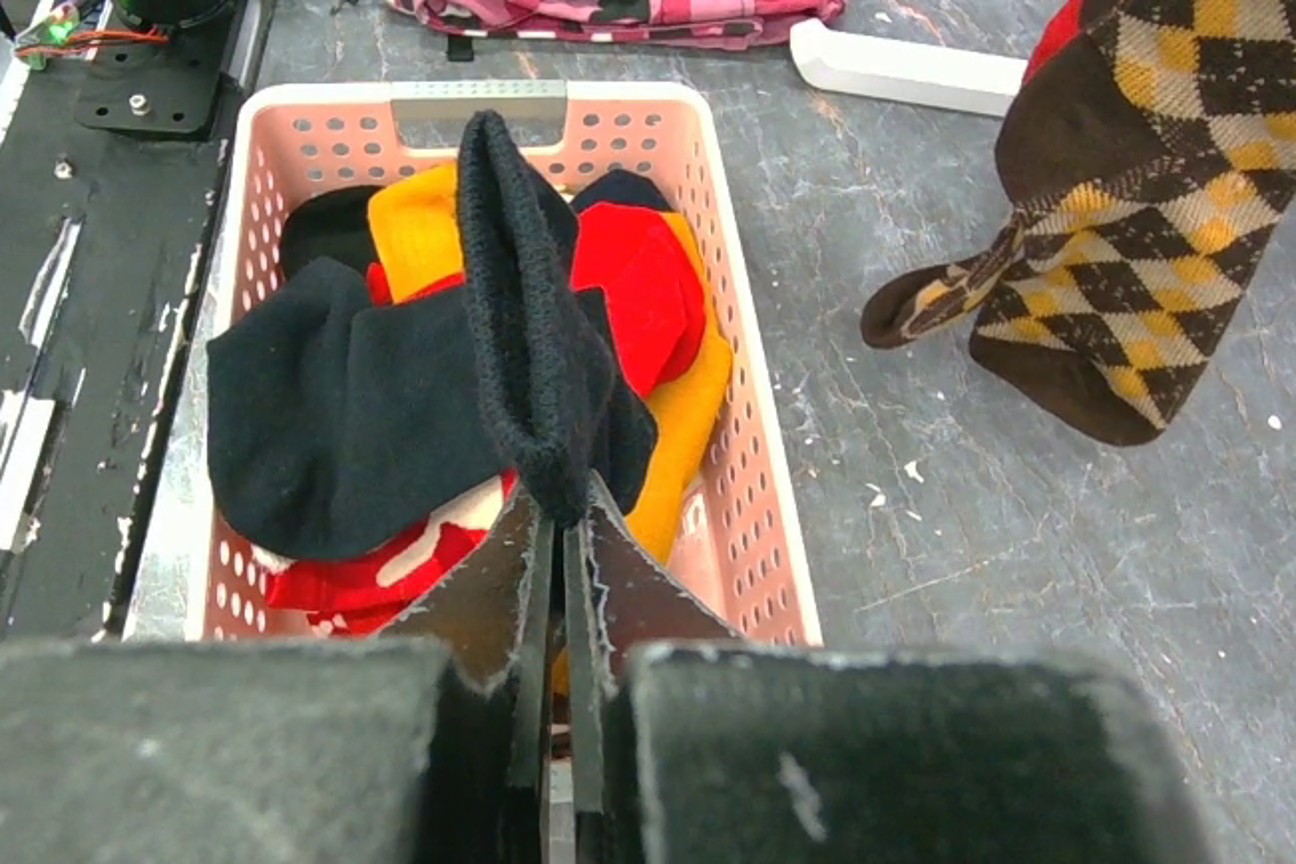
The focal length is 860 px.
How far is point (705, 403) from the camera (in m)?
0.354
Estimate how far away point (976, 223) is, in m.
0.486
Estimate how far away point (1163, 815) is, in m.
0.031
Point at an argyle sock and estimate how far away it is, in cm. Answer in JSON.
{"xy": [1241, 72], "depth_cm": 23.9}
